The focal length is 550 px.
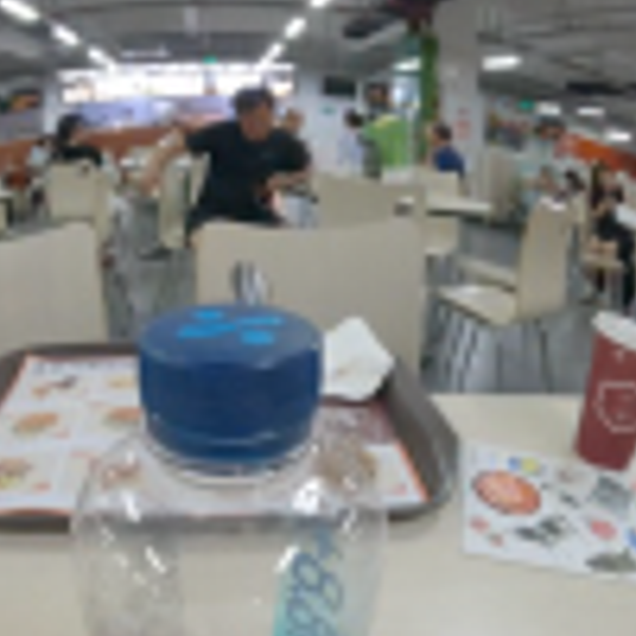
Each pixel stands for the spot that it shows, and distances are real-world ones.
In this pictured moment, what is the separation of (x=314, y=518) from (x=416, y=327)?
77.9 cm

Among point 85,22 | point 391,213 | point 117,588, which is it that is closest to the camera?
point 117,588

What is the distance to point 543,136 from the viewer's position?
23.767 feet

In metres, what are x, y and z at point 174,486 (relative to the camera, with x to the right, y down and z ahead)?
(-0.022, 0.025, 0.080)

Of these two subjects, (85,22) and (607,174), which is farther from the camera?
(85,22)

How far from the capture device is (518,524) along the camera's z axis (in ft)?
1.213

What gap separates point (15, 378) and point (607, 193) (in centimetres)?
475.3

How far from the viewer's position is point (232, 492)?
80 mm

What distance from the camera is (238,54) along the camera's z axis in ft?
23.129

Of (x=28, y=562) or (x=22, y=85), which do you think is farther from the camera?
(x=22, y=85)

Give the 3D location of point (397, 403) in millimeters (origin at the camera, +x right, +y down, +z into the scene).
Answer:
(71, 74, 488)

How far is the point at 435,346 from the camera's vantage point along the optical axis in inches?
109.72

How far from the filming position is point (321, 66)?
7.239 metres

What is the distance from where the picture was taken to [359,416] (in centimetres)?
48.7

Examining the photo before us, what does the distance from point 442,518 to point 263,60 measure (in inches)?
306.18

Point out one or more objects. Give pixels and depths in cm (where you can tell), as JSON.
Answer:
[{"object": "clear plastic water bottle", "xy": [225, 569]}, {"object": "grey tray", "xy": [3, 429], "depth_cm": 42.3}, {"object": "blue cap", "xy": [225, 372], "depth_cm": 7.6}, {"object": "red cup", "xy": [626, 384], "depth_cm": 42.4}]

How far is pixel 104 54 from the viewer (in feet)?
21.744

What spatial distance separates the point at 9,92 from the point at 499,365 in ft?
23.332
